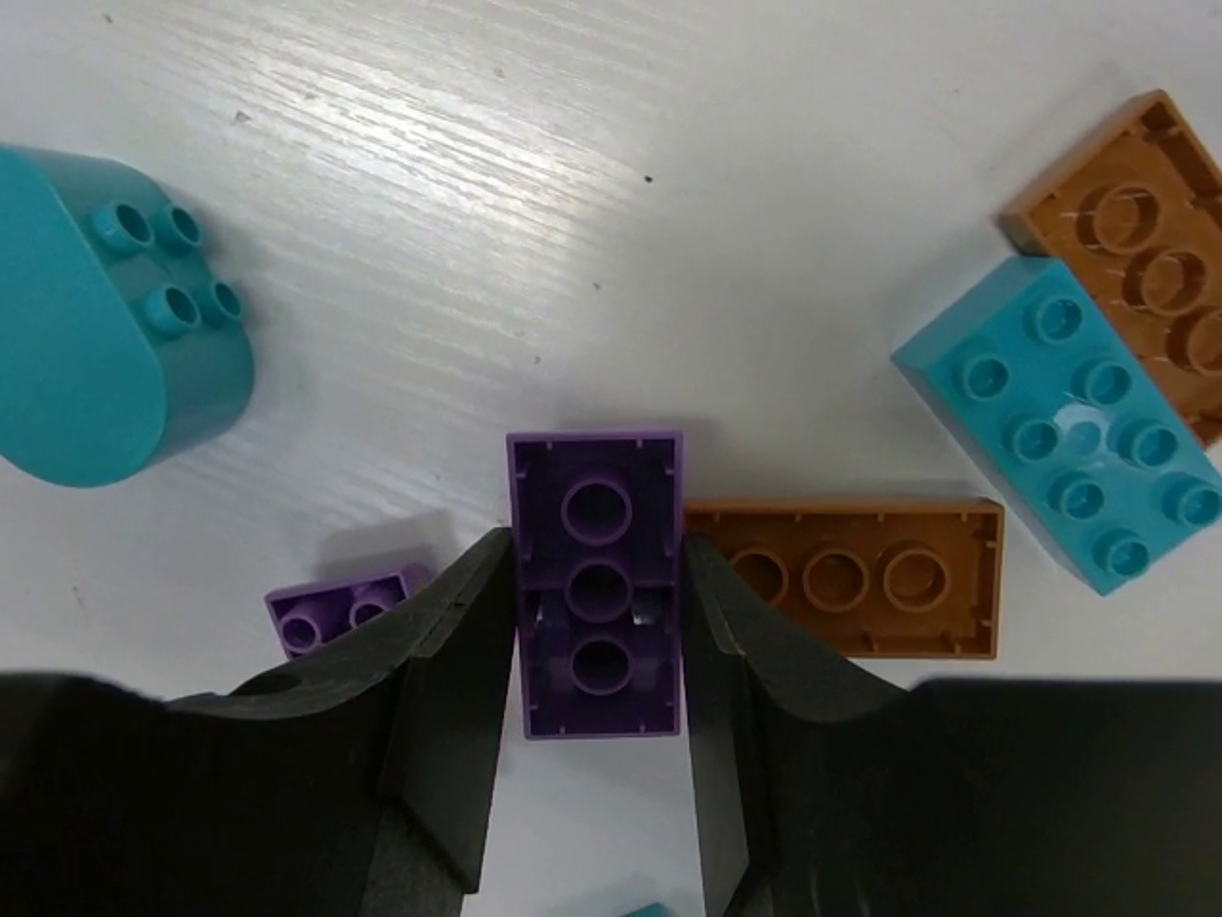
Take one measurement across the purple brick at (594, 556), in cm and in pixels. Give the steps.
Real span ~ 6.1 cm
Opposite edges: (594, 434), (594, 734)
Span in the image = 734 - 434 = 300 px
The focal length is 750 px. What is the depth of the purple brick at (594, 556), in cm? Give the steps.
Distance = focal length * real span / span in the image = 750 * 6.1 / 300 = 15.2 cm
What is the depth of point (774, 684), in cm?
7.5
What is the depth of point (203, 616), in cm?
17.8
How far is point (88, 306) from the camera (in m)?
0.128
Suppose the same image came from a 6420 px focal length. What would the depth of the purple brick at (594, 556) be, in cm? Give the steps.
Distance = focal length * real span / span in the image = 6420 * 6.1 / 300 = 130.5 cm
